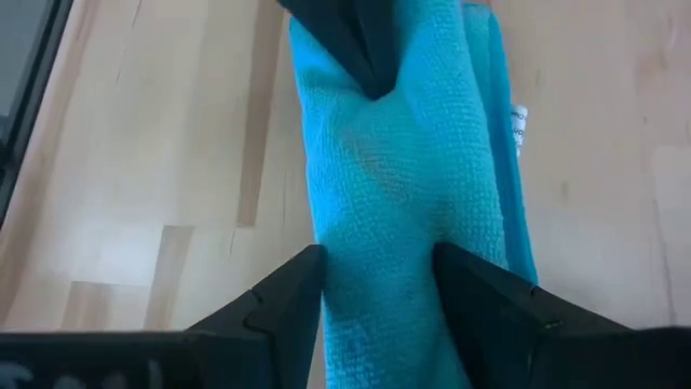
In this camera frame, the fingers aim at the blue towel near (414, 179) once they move up.
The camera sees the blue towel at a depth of 10 centimeters.
